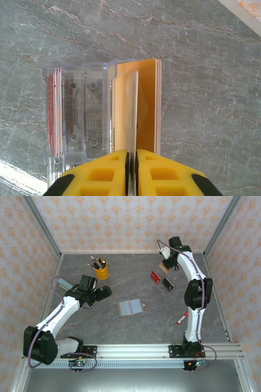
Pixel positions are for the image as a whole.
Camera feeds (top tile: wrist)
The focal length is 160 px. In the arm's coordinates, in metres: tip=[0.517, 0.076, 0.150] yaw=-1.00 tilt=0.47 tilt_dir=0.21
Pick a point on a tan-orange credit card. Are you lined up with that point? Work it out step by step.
Tan-orange credit card: at (146, 102)
Going straight down, the gripper lands at: (132, 156)
Gap right in the picture ≈ 0.013 m
Gap up in the picture ≈ 0.031 m
Picture right, in the arm's axes = (cos(yaw), sin(yaw)) = (cos(-1.00), sin(-1.00)) = (0.540, -0.841)
Picture up, in the arm's axes = (-sin(yaw), cos(yaw)) = (0.841, 0.540)
Move = gap right × picture right + gap up × picture up = 0.013 × (0.540, -0.841) + 0.031 × (0.841, 0.540) = (0.033, 0.006) m
Target = tip + move = (0.517, 0.076) + (0.033, 0.006) = (0.550, 0.082) m
Length of the move = √(0.033² + 0.006²) = 0.034 m
Lined up (within 0.02 m)? 0.034 ≥ 0.02, so no
